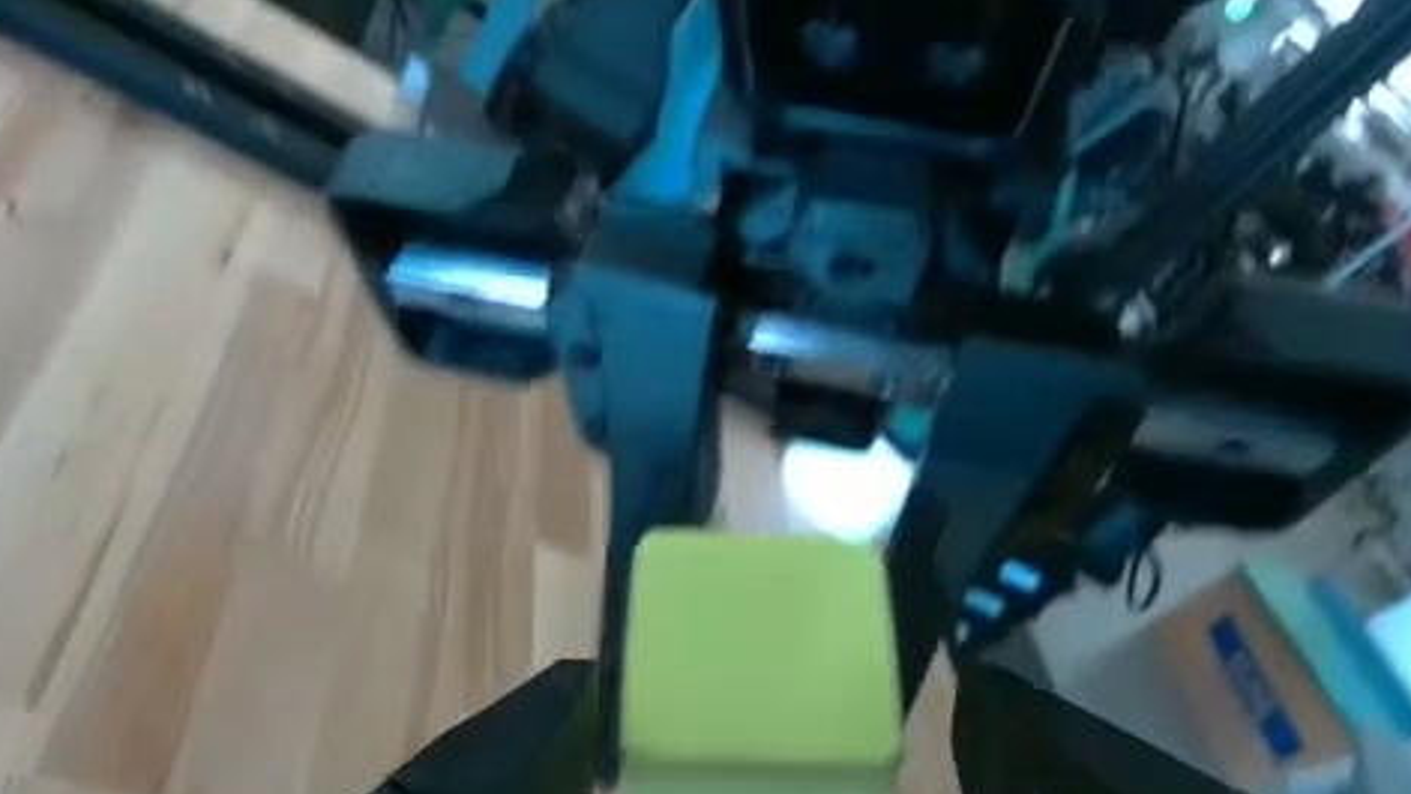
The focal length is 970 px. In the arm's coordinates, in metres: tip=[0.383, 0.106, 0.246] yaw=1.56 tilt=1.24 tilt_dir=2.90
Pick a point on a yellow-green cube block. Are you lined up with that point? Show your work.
Yellow-green cube block: at (762, 711)
Where the gripper would land if lowered straight down: (794, 710)
Error right in the image ≈ -0.005 m
Error up in the image ≈ -0.003 m
Image right, in the arm's axes = (cos(yaw), sin(yaw)) = (cos(1.56), sin(1.56)) = (0.011, 1.000)
Image up, in the arm's axes = (-sin(yaw), cos(yaw)) = (-1.000, 0.011)
Move = error right · image right + error up · image up = -0.005 · (0.011, 1.000) + (-0.003) · (-1.000, 0.011) = (0.003, -0.005) m
Target = tip + move = (0.383, 0.106) + (0.003, -0.005) = (0.386, 0.101) m
Length of the move = √(0.003² + (-0.005)²) = 0.006 m
Lined up (within 0.02 m)? 0.006 < 0.02, so yes
